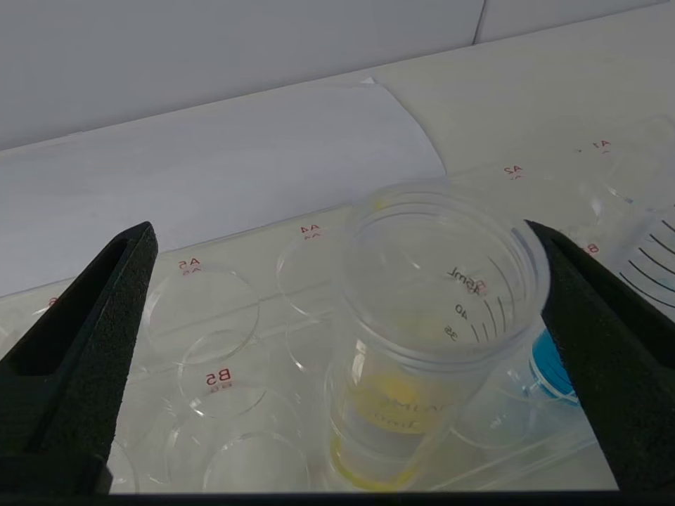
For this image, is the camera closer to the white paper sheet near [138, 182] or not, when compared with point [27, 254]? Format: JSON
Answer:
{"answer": false}
